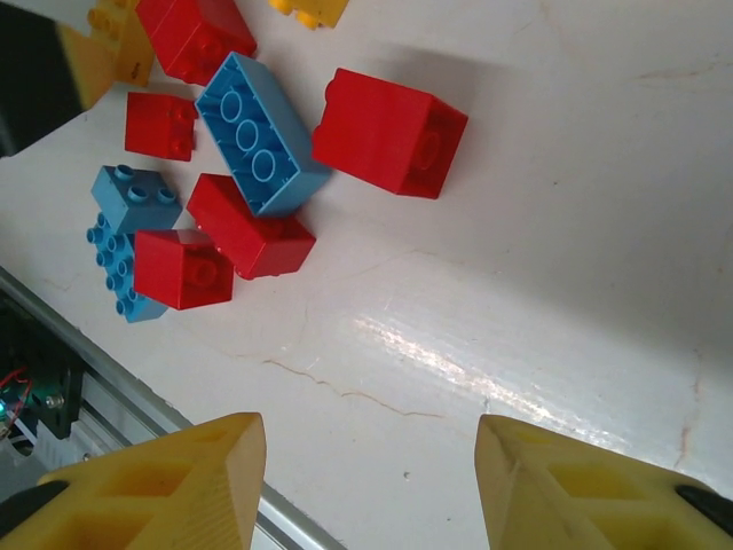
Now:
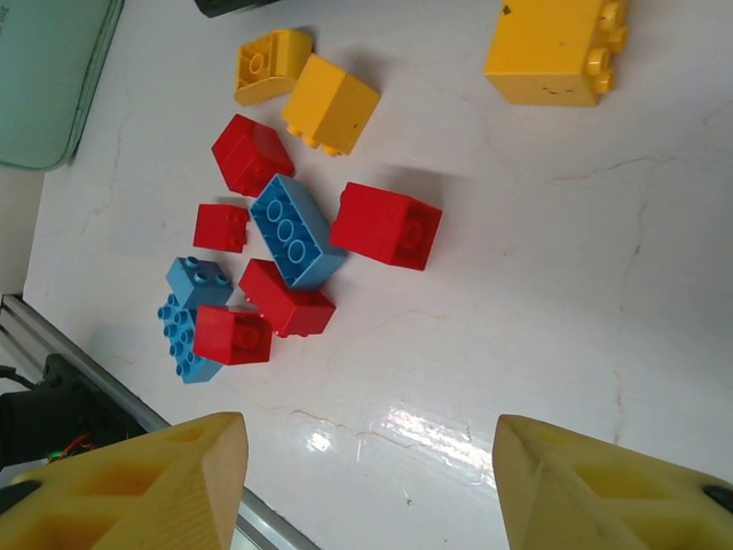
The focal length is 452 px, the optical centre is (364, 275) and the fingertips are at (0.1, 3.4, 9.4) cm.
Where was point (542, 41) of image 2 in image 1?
out of view
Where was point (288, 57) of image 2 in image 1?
out of view
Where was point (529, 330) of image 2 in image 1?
[579, 288]
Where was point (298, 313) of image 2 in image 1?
[267, 250]
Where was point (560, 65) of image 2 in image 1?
out of view
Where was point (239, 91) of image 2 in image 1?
out of view
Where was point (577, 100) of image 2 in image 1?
out of view
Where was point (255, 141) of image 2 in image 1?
[199, 1]
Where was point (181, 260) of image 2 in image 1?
[109, 170]
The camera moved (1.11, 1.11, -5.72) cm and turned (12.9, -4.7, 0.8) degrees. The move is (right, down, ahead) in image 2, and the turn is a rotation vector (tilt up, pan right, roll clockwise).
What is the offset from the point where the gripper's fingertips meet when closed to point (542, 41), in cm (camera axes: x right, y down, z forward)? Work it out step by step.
In image 1: out of view, so can't triangulate
Estimated depth ≈ 16.7 cm
Right of the camera = (x - centre x) · depth / focal length = (542 - 364) · 16.7 / 452 = 6.6 cm
Down from the camera = (y - centre y) · depth / focal length = (41 - 275) · 16.7 / 452 = -8.6 cm
Offset = (right, down, depth) - fingertips = (6.6, -8.6, 16.7) - (0.1, 3.4, 9.4) = (6.5, -12.0, 7.3) cm
Would closing now pinch that exact spot? no
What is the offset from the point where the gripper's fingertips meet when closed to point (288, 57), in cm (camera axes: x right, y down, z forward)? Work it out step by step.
In image 1: out of view, so can't triangulate
Estimated depth ≈ 27.4 cm
Right of the camera = (x - centre x) · depth / focal length = (288 - 364) · 27.4 / 452 = -4.6 cm
Down from the camera = (y - centre y) · depth / focal length = (57 - 275) · 27.4 / 452 = -13.2 cm
Offset = (right, down, depth) - fingertips = (-4.6, -13.2, 27.4) - (0.1, 3.4, 9.4) = (-4.7, -16.6, 18.0) cm
Would closing now pinch that exact spot? no
